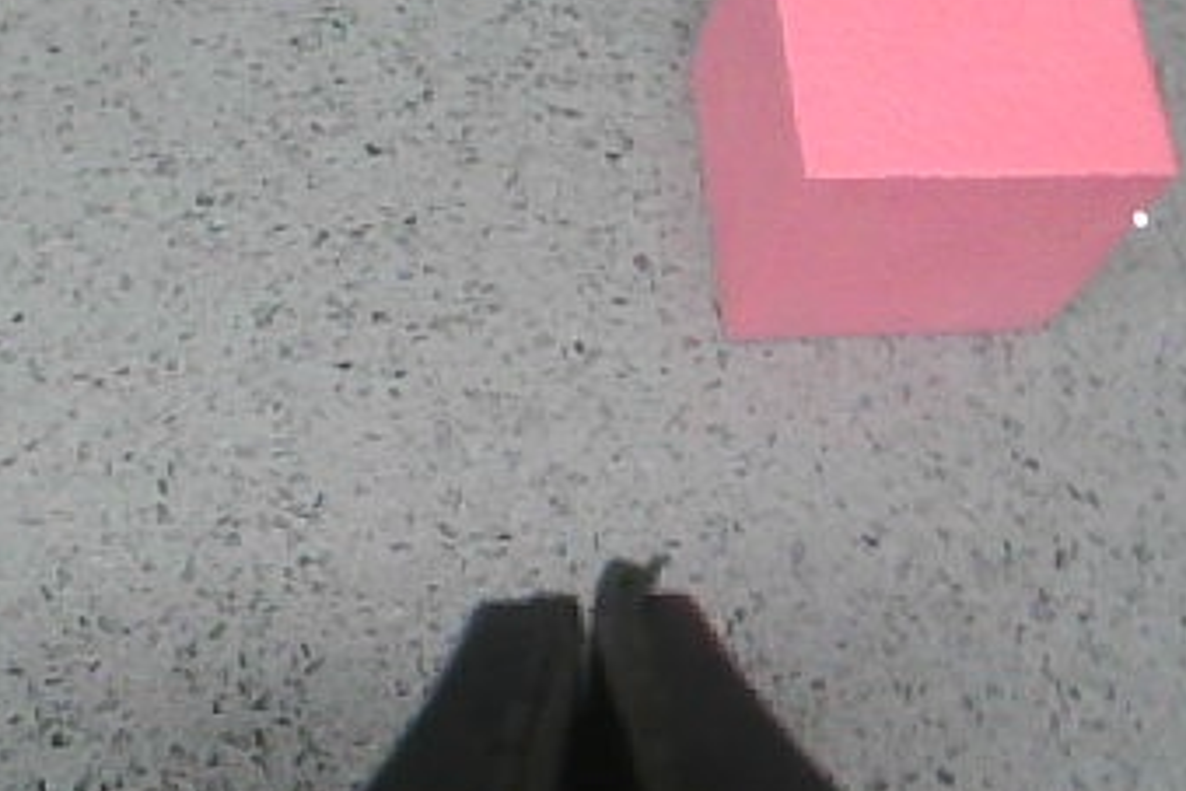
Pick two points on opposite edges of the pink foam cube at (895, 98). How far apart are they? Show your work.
Actual span ≈ 8.0 cm
Edges: (698, 105), (1156, 91)
Span in the image = √((1156 - 698)² + (105 - 91)²) = 458 px
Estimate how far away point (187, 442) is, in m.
0.285
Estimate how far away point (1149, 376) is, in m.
0.313
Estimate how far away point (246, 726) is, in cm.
26.7
